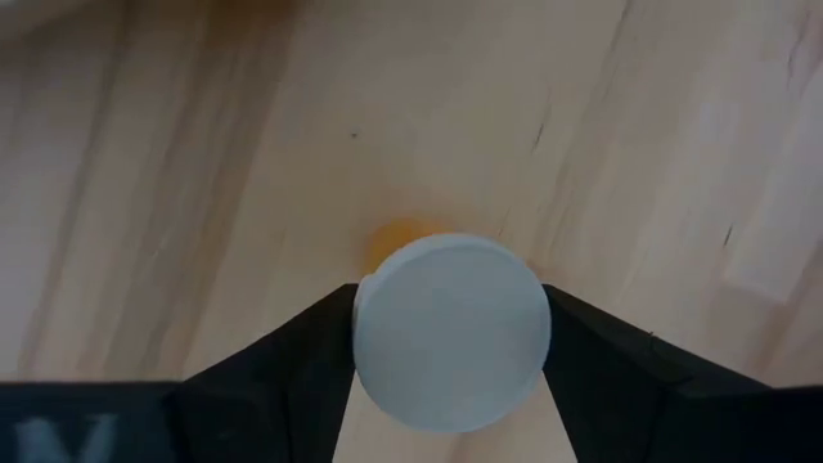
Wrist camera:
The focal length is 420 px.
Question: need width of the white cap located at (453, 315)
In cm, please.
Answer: Maybe 4.3 cm.

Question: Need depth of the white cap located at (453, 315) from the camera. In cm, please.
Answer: It's roughly 8.9 cm from the lens.

